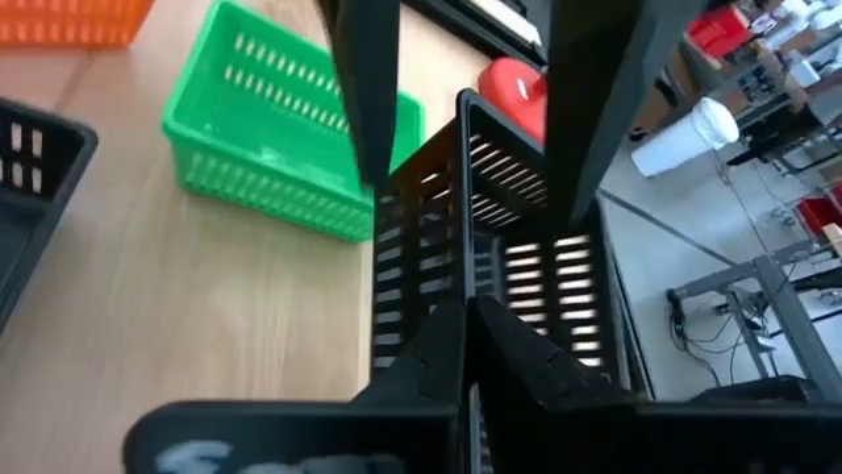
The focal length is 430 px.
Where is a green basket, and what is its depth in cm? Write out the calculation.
Position in the image: (255, 124)
Opposite edges: (256, 209), (310, 42)
Span in pixels = sqrt((310 - 256)**2 + (209 - 42)**2) = 176 px
Physical span ~ 11.2 cm
Distance = focal length * physical span / span in pixels = 430 * 11.2 / 176 = 27.4 cm
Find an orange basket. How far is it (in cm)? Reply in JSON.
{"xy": [98, 24], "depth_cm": 24.0}
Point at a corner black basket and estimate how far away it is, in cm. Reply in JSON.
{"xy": [466, 244], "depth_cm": 11.5}
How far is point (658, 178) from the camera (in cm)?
301.7
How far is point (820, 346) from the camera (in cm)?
190.3
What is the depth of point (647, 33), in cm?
9.3
